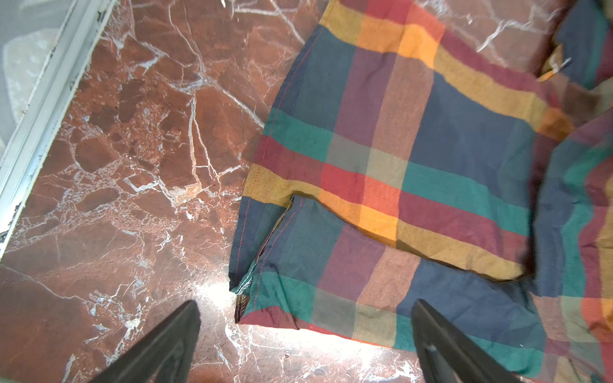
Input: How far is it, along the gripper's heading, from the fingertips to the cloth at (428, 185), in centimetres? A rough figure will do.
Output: Around 18 centimetres
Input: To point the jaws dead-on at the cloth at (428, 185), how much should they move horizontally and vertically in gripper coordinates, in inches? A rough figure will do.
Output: Right: 6 inches / down: 1 inch
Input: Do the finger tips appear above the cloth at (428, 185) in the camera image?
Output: No
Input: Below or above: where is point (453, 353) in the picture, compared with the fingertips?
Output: Below
